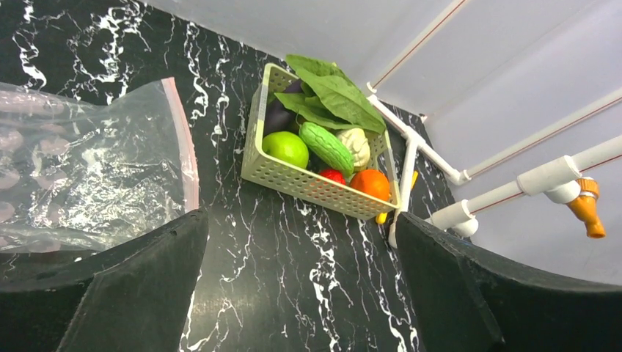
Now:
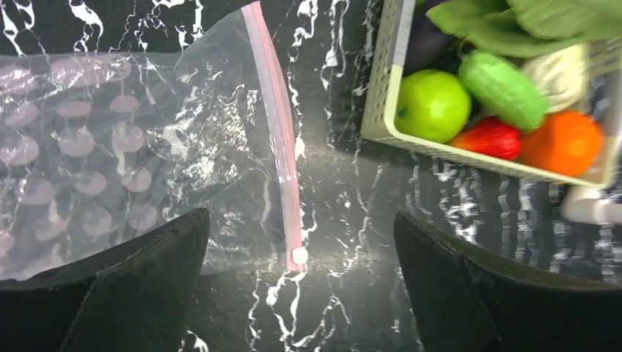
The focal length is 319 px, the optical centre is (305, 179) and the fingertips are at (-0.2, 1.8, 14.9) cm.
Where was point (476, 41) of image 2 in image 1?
[304, 115]
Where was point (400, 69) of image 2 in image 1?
[263, 122]
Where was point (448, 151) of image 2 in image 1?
[302, 172]
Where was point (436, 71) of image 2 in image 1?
[284, 131]
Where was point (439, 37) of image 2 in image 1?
[284, 114]
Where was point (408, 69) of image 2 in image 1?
[268, 132]
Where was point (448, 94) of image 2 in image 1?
[293, 140]
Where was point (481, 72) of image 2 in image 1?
[310, 130]
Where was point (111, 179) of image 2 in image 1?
[24, 178]
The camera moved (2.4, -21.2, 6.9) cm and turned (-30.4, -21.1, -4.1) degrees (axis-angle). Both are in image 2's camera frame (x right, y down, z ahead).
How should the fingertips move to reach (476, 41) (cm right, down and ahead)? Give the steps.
Match in image 1: (304, 115)
Lens distortion: small
Without the rotation = (304, 115) rotated by (30.4, 21.1, 4.1) degrees = (466, -120)
Parallax in y = -120 - 41 = -161 px
Pixels from centre = -120 - 179 = -299 px
Depth = (focal length * move down - pixels from centre * move ahead) / parallax = (319 * (-21.2) - (-299) * 6.9) / (-161) = (-6762.8 - (-2063.1)) / (-161) = -4699.7 / (-161) = 29.2 cm
Right of the camera ≈ 15.9 cm
Down from the camera ≈ -12.8 cm
From the fingertips = (right, down, depth) - fingertips = (15.9, -12.8, 29.2) - (-0.2, 1.8, 14.9) = (16.1, -14.6, 14.3) cm
Is that point where the fingertips would close? no
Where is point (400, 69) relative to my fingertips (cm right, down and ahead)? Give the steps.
Match in image 1: (263, 122)
Lens distortion: small
Without the rotation = (263, 122) rotated by (30.4, 21.1, 4.1) degrees = (404, -100)
Parallax in y = -100 - 69 = -169 px
Pixels from centre = -100 - 179 = -279 px
Depth = (focal length * move down - pixels from centre * move ahead) / parallax = (319 * (-21.2) - (-279) * 6.9) / (-169) = (-6762.8 - (-1925.1)) / (-169) = -4837.7 / (-169) = 28.6 cm
Right of the camera ≈ 8.7 cm
Down from the camera ≈ -9.9 cm
From the fingertips = (right, down, depth) - fingertips = (8.7, -9.9, 28.6) - (-0.2, 1.8, 14.9) = (8.9, -11.7, 13.7) cm
Is that point where the fingertips would close? no
